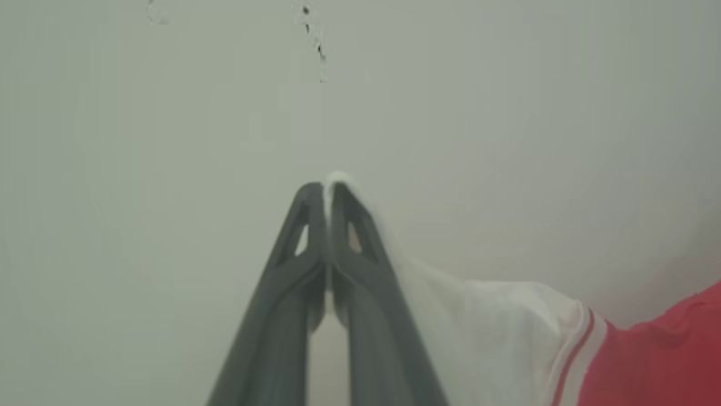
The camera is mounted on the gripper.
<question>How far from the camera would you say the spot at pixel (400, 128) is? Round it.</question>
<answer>about 16in</answer>
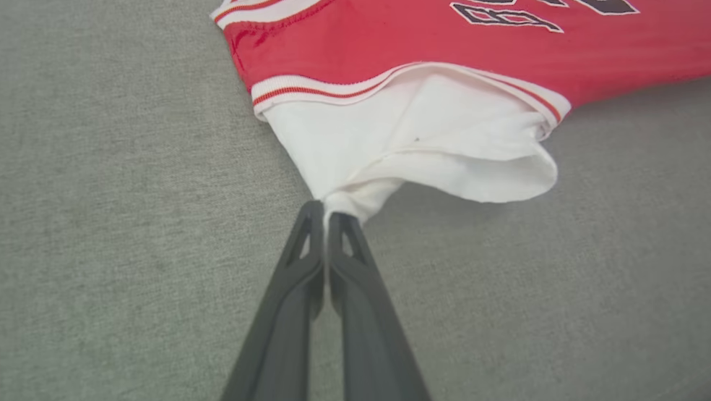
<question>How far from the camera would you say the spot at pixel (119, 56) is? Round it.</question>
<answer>about 8in</answer>
